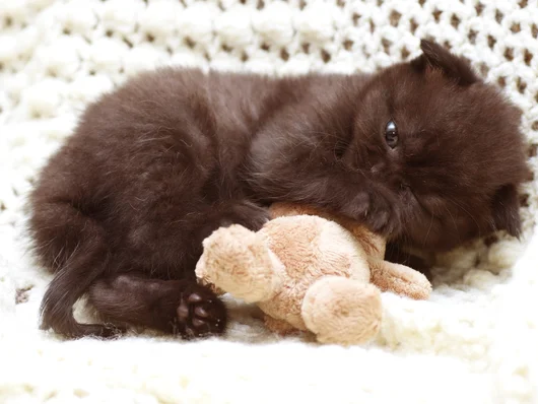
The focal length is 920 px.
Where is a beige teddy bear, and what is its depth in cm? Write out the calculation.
Pixel: (308, 273)
Edges: (204, 251), (425, 297)
Apparent span = sqrt((425 - 204)^2 + (297 - 251)^2) = 226 px
Actual span ≈ 8.0 cm
Distance from the camera = focal length * actual span / apparent span = 920 * 8.0 / 226 = 32.6 cm
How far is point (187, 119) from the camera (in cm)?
38.1
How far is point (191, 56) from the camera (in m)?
0.475
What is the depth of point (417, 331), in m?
0.326
